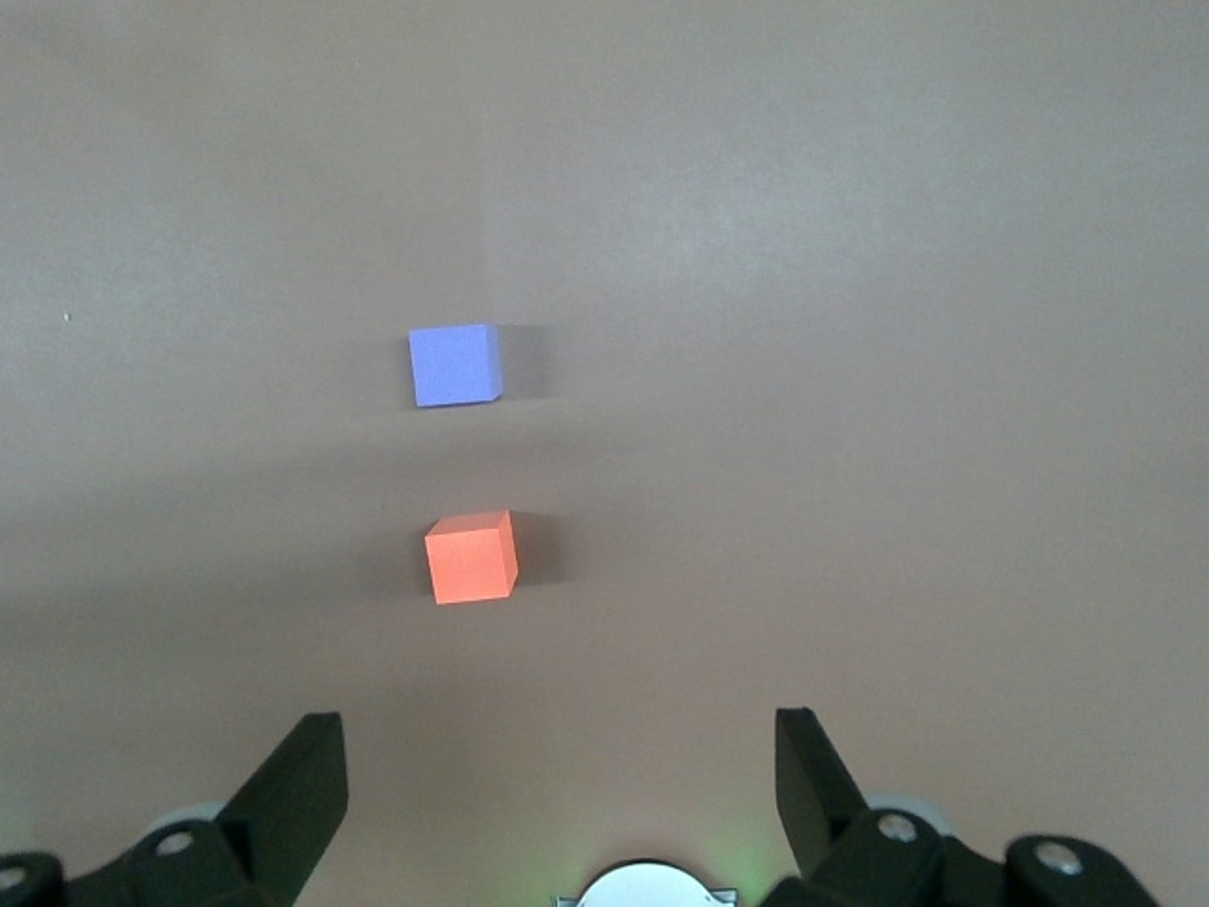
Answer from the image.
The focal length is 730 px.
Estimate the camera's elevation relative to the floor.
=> Around 0.635 metres.
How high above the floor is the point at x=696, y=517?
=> Around 0.000 metres.
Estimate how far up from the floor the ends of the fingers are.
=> Around 0.486 metres.
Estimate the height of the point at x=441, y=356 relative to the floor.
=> Around 0.060 metres.
